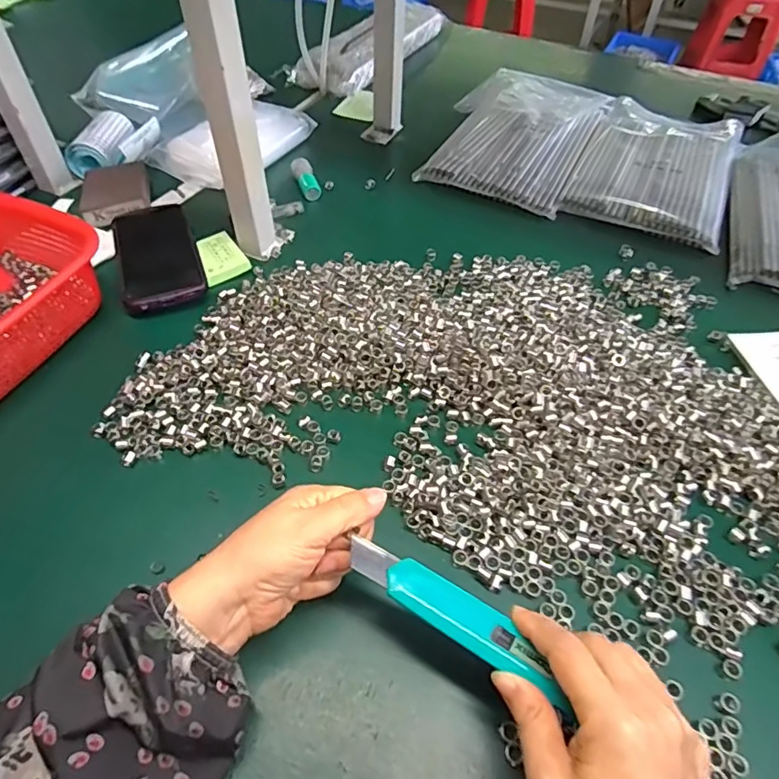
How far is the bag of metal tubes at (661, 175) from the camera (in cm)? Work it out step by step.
Opposite edges: (577, 161), (726, 203)
Real size ≈ 20.5 cm
Apparent size = √((726 − 577)² + (203 − 161)²) = 155 px
Focal length ≈ 540 px
Distance = focal length × real size / apparent size = 540 × 20.5 / 155 = 71.4 cm
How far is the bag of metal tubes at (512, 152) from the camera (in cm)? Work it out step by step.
Opposite edges: (412, 179), (613, 99)
Real size ≈ 30.1 cm
Apparent size = √((613 − 412)² + (179 − 99)²) = 216 px
Distance = focal length × real size / apparent size = 540 × 30.1 / 216 = 75.2 cm
